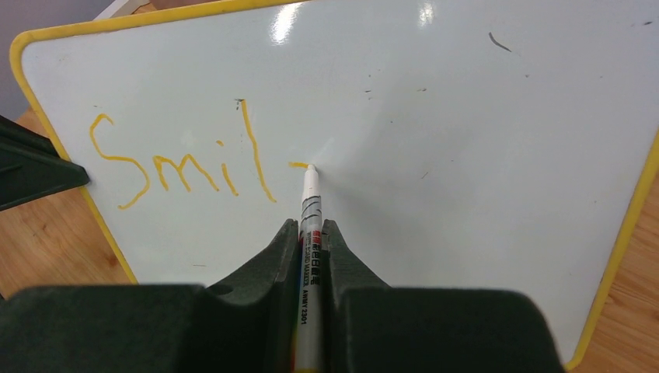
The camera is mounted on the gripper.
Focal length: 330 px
Seen from the camera, which is farther off, the spot at <605, 41> or the spot at <410, 219>?
Answer: The spot at <410, 219>
Nearer to camera: the spot at <360, 19>, or the spot at <331, 178>?
Answer: The spot at <360, 19>
What's the distance from my viewpoint to the spot at <533, 134>?
Answer: 17.0 centimetres
How much distance separates the camera from the spot at <650, 143>?
Answer: 16.3 centimetres
